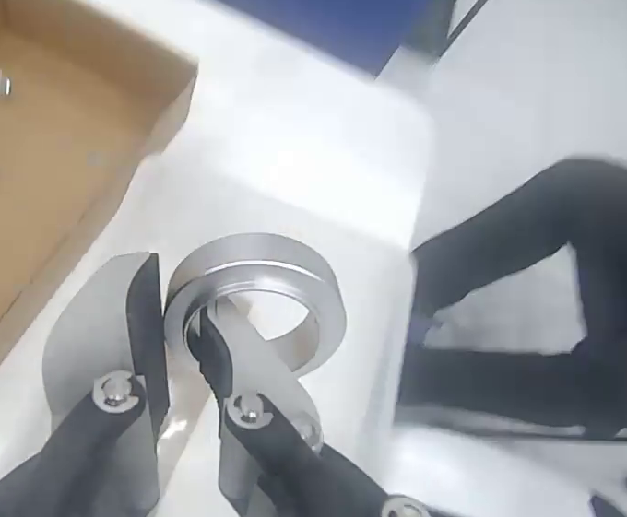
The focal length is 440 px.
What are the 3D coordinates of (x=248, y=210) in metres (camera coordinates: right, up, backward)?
(-0.059, 0.045, -0.412)

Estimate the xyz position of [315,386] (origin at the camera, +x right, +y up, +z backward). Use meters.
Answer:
(0.003, -0.103, -0.364)

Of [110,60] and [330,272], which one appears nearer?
[330,272]

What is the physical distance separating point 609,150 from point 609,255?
1438 millimetres

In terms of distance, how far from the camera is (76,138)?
0.368 meters

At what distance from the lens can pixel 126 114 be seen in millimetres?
400

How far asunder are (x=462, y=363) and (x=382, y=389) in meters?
0.619

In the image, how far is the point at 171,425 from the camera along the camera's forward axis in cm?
30.1

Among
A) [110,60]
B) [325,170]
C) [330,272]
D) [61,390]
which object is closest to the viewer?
[61,390]

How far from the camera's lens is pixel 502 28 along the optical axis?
2219 mm

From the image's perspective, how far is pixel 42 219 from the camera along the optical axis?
32.2cm

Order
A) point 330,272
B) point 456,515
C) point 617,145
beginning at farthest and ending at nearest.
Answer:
point 617,145 > point 456,515 > point 330,272

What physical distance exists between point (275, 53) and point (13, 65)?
281 millimetres

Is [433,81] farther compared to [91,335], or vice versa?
[433,81]

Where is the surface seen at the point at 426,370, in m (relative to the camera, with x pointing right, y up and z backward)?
(0.233, -0.236, -1.004)

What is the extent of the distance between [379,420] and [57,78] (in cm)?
42.6

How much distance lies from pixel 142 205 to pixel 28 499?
33.7 cm

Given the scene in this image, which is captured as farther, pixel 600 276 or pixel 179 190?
pixel 600 276

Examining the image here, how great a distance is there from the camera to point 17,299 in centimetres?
23.4

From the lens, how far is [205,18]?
1.652 ft

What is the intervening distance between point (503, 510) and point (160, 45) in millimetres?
849

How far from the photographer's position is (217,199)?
40.4 centimetres

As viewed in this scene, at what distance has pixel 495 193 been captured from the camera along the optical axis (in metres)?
1.670
